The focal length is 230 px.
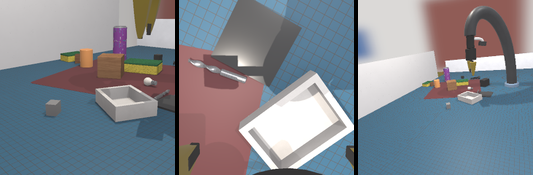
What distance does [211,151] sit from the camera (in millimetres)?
307

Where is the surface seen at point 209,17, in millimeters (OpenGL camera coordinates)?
(-69, 84, -274)

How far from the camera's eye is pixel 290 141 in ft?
1.01

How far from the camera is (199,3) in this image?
27.0cm

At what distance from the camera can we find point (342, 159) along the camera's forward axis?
322 millimetres

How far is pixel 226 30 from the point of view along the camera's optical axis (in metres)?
0.27

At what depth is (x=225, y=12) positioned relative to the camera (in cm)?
27.4

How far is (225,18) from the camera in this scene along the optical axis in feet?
0.90

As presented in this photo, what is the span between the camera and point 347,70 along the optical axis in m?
0.30

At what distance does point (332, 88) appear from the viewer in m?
0.30
